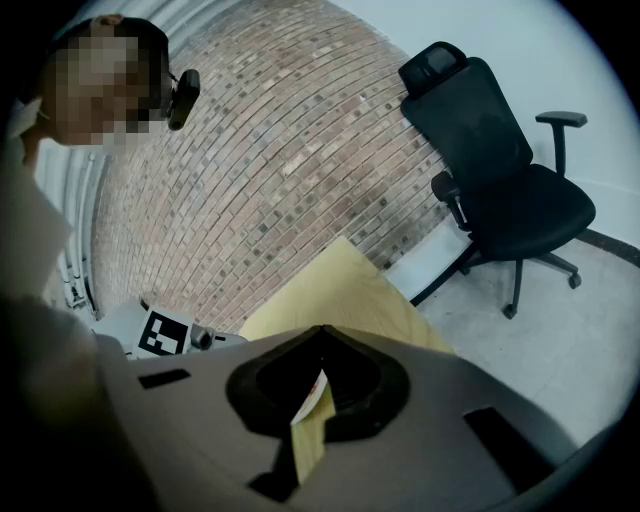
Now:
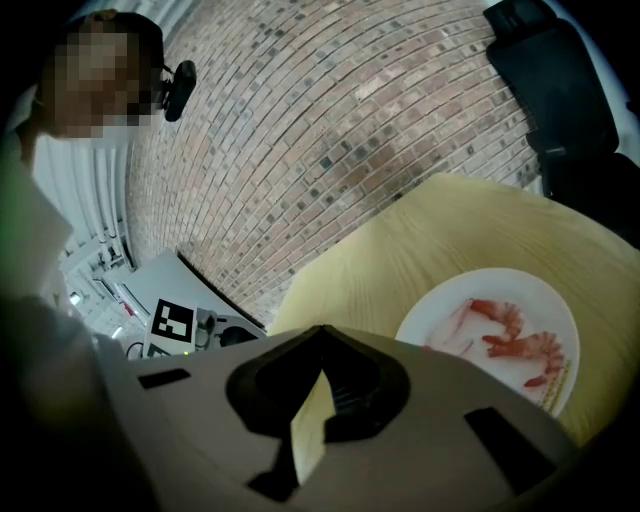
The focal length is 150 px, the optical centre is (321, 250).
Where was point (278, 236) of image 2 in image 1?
[230, 288]
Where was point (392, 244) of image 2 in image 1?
[293, 302]
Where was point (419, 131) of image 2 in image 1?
[335, 196]
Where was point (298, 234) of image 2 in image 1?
[247, 286]
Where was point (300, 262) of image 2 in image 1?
[252, 309]
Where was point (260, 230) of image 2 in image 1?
[215, 283]
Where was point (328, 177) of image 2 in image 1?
[266, 239]
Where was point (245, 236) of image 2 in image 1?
[202, 288]
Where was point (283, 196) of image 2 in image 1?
[231, 255]
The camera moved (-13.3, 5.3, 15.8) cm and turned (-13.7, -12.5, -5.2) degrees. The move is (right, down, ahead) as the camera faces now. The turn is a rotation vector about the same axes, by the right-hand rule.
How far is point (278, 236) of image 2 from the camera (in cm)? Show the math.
Match in image 1: (230, 288)
Lens distortion: too large to triangulate
Estimated depth: about 78.4 cm
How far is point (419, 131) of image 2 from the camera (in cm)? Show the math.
Match in image 1: (335, 196)
Lens distortion: too large to triangulate
Estimated depth: about 41.9 cm
